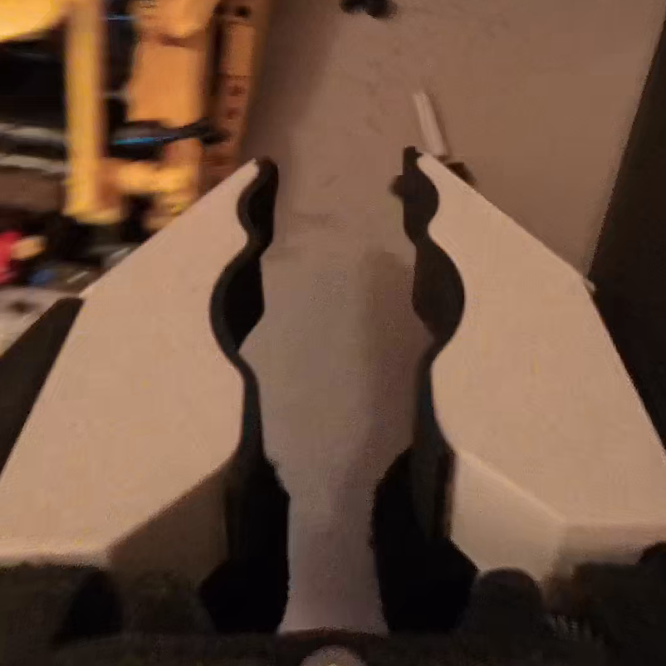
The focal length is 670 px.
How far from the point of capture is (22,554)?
0.068m

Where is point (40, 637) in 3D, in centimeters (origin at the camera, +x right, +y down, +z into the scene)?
(-2.4, 2.4, 6.2)

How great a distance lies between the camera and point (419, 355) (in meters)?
0.185

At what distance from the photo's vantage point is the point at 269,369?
18.5 centimetres

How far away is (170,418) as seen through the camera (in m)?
0.079

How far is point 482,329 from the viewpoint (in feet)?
0.294

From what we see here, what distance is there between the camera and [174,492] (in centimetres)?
7.1

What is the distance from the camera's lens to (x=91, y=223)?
0.570 ft

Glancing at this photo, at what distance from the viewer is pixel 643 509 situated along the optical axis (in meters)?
0.070

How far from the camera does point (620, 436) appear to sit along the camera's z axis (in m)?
0.076
